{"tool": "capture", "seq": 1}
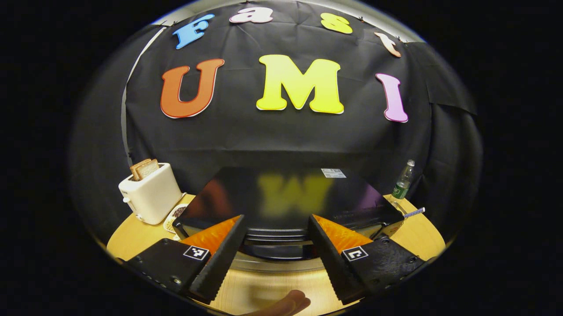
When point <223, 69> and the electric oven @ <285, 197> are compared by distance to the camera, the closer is the electric oven @ <285, 197>.
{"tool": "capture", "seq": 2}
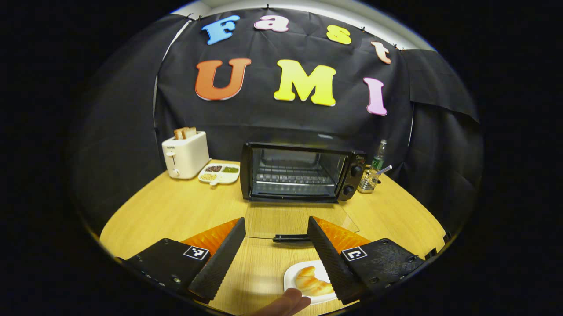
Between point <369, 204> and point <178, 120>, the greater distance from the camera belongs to point <178, 120>.
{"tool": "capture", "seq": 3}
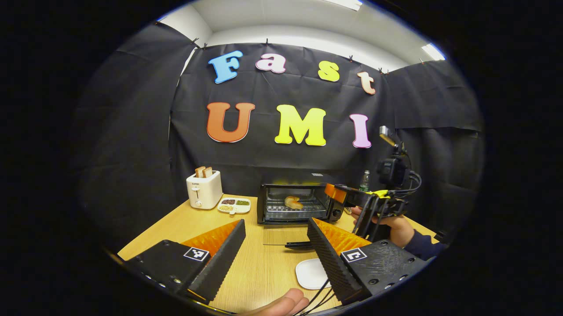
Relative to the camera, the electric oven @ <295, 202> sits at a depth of 498 millimetres.
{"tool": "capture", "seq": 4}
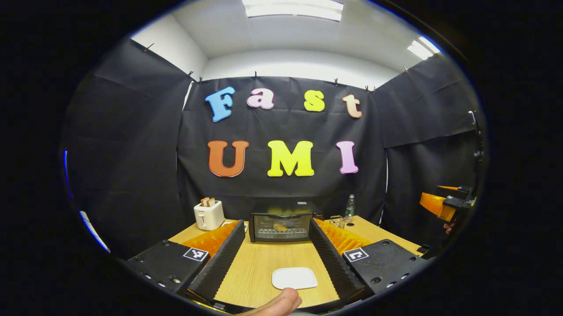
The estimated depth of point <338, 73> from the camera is 1154 millimetres.
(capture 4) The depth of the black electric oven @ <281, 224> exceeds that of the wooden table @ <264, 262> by 159 millimetres.
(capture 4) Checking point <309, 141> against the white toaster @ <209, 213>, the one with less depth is the white toaster @ <209, 213>.
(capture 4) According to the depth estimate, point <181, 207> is 793 millimetres from the camera.
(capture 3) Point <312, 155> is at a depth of 860 millimetres.
